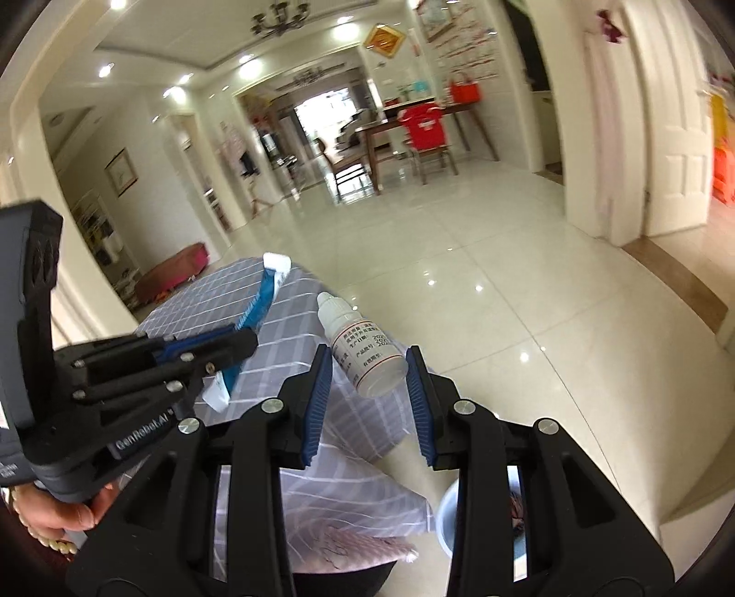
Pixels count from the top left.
Relative to the bottle seen at (363,349), the point at (171,202) is further back by 2.45m.
Comparing the point at (275,129) with the point at (196,147), the object at greater depth is the point at (275,129).
Between the point at (423,184) and the point at (508,227), the one more in the foreground is the point at (508,227).
From the point at (490,161) to the bottle seen at (363,349) it is 3.17m.
The distance between the lens and the point at (573,265) is 1.12m.
Seen from the camera, the point at (490,161) lies at a depth of 2.67m.
As the crow flies, the point at (508,227) to the point at (171,202) is 3.31m.
